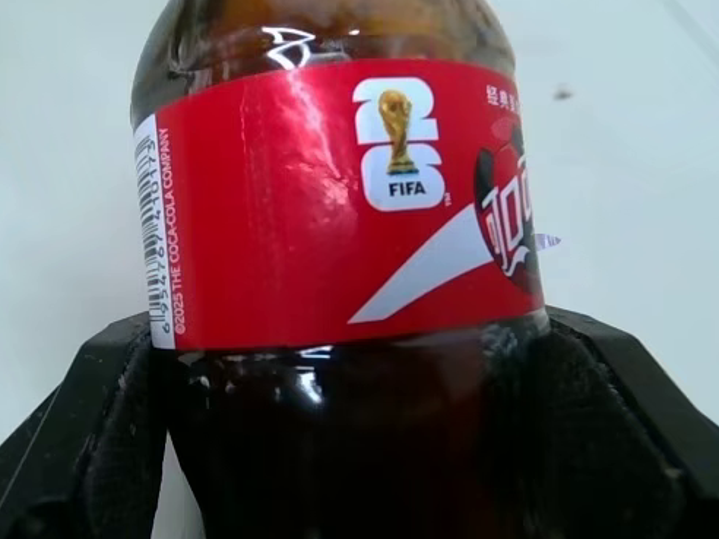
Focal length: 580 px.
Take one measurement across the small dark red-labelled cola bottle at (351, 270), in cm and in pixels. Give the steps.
Real size ≈ 5.3 cm
Edges: (149, 287), (535, 256)
Apparent size = √((535 - 149)² + (287 - 256)²) = 387 px
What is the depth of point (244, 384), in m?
0.070
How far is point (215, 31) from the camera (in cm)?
7.6
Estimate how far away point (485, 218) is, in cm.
7.3
